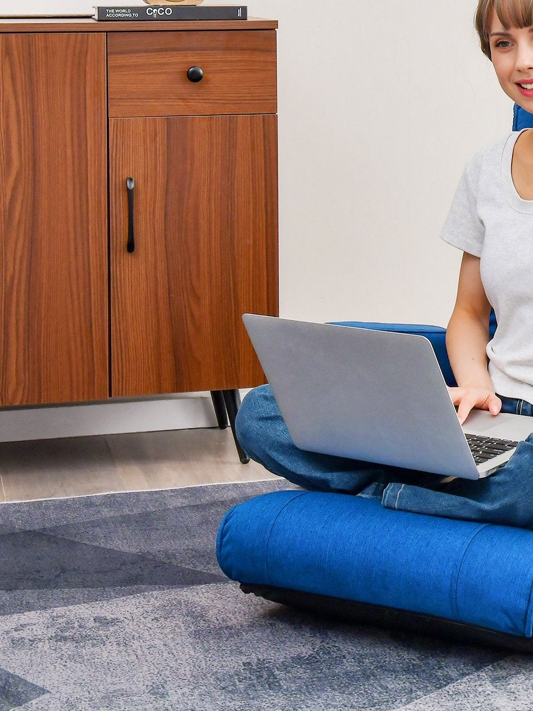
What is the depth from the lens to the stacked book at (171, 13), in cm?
407.5
